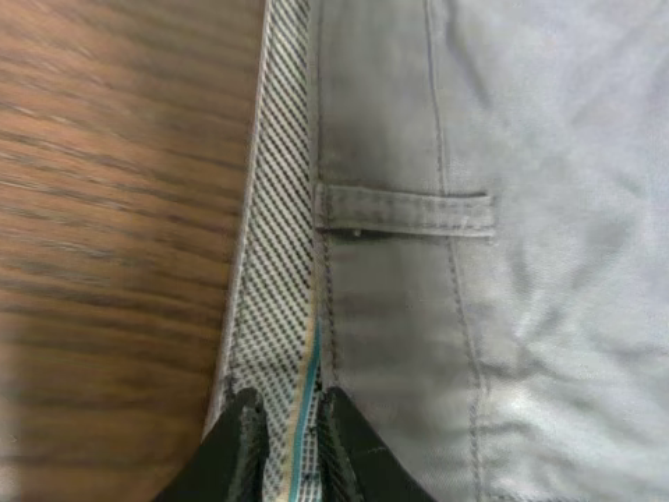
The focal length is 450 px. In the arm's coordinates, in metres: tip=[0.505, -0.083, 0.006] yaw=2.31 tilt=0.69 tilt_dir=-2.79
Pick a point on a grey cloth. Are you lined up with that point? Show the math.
Grey cloth: pixel (528, 339)
Where the gripper would land if lowered straight down: (274, 403)
Offset right in the image ≈ 0.075 m
Offset up in the image ≈ 0.014 m
Image right, in the arm's axes = (cos(yaw), sin(yaw)) = (cos(2.31), sin(2.31)) = (-0.674, 0.739)
Image up, in the arm's axes = (-sin(yaw), cos(yaw)) = (-0.739, -0.674)
Move = offset right × image right + offset up × image up = 0.075 × (-0.674, 0.739) + 0.014 × (-0.739, -0.674) = (-0.061, 0.046) m
Goal = tip + move = (0.505, -0.083) + (-0.061, 0.046) = (0.444, -0.037) m
Distance to move = √((-0.061)² + 0.046²) = 0.076 m
Lined up (within 0.02 m)? 0.076 ≥ 0.02, so no
